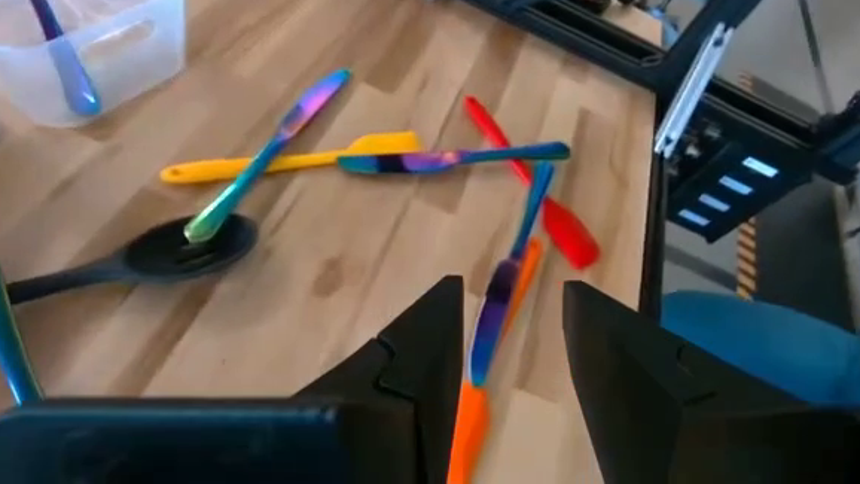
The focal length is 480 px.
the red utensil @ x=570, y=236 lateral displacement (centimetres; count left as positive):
-8.4
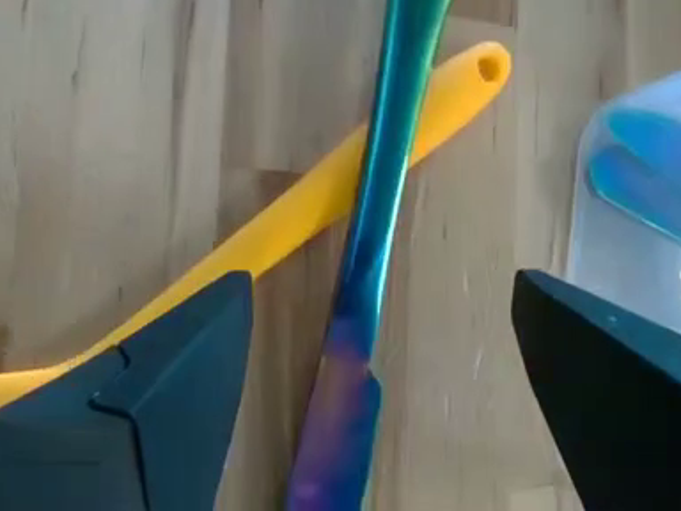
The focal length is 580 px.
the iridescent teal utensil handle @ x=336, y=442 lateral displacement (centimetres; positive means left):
1.1
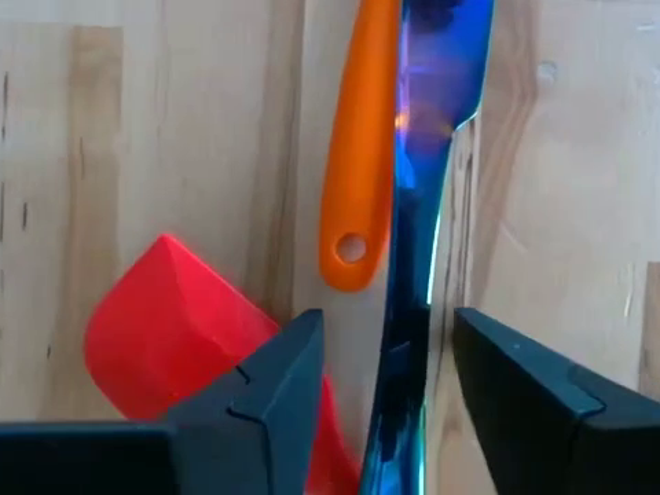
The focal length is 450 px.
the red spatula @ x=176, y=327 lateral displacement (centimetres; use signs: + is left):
4.4
